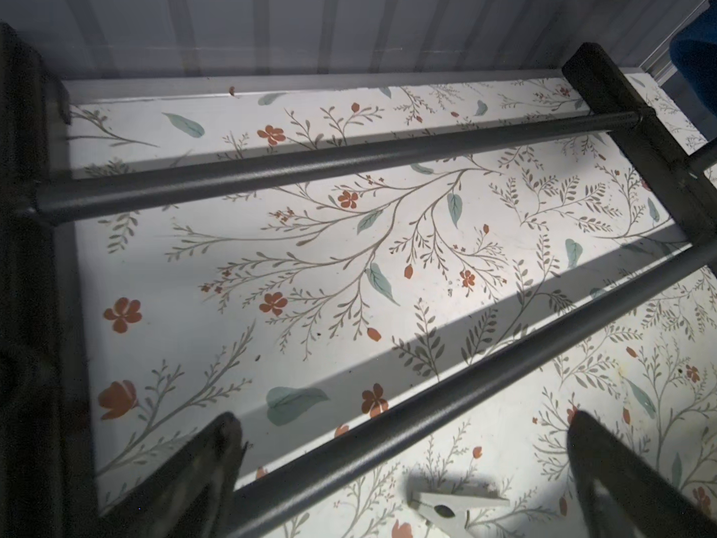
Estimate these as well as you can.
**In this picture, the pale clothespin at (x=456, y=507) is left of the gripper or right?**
My answer: right.

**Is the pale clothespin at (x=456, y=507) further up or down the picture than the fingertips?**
The pale clothespin at (x=456, y=507) is further down in the picture.

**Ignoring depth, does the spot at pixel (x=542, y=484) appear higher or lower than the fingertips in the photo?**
The spot at pixel (x=542, y=484) is lower in the photo.

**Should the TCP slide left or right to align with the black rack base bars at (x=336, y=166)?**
It's left for the black rack base bars at (x=336, y=166).

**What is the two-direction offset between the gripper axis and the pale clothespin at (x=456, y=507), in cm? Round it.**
The in-plane displacement from the gripper axis to the pale clothespin at (x=456, y=507) amounts to 3 centimetres to the right and 11 centimetres down.

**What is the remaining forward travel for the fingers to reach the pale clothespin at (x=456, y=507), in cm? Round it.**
Approximately 4 centimetres.

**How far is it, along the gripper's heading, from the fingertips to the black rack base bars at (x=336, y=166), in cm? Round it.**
I'd say 16 centimetres.

